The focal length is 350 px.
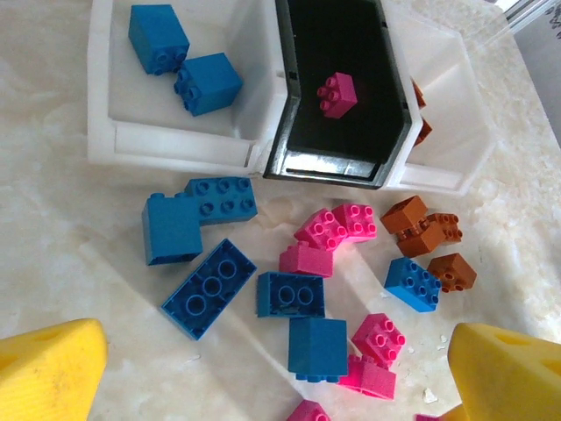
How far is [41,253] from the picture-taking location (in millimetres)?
211

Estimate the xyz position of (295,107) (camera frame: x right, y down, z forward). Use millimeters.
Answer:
(15, -75, 243)

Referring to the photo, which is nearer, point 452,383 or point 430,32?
point 452,383

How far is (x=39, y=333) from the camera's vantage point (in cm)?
8.2

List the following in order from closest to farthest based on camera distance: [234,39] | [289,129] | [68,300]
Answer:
[68,300] → [289,129] → [234,39]

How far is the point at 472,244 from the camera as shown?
0.40m

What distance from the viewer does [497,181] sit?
0.47 meters

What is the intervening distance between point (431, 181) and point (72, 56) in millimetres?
333

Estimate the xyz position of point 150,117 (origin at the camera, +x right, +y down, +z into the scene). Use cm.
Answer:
(-9.7, -7.5, 26.9)

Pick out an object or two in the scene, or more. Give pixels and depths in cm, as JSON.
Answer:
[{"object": "table", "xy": [53, 219], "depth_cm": 21.9}, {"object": "loose bricks", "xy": [289, 294], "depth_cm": 25.5}]

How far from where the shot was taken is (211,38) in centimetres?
32.1

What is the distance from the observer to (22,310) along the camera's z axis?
0.648 ft

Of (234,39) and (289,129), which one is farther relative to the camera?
(234,39)

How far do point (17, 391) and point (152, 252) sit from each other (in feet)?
0.49

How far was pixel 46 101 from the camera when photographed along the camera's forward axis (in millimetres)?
240

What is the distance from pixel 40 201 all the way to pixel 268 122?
6.24 inches

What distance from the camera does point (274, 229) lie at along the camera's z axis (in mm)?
291

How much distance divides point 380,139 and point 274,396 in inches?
9.01
